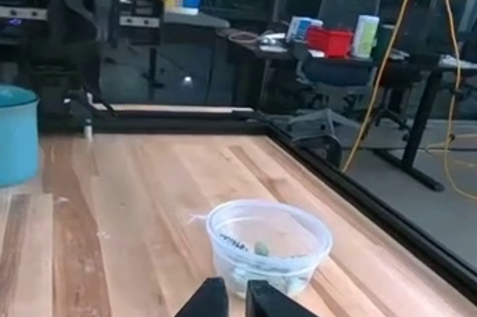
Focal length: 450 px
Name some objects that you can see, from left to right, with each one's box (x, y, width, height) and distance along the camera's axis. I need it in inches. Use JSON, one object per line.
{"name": "clear plastic container", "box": [207, 199, 126, 97], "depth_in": 16.4}
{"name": "red box", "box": [306, 26, 48, 32], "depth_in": 103.8}
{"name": "black office chair", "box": [356, 7, 79, 133], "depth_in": 120.0}
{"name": "black office chair", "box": [426, 6, 27, 49], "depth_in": 127.9}

